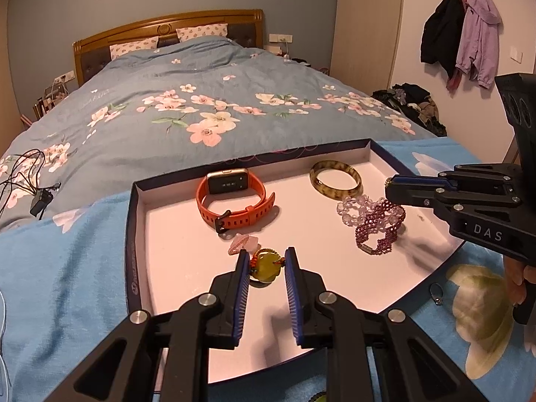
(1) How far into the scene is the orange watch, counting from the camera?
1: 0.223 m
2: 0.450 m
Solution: 1
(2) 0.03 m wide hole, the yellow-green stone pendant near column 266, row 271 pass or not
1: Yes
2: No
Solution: 1
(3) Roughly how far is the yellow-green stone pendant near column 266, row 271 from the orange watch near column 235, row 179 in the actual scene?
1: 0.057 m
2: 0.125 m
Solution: 2
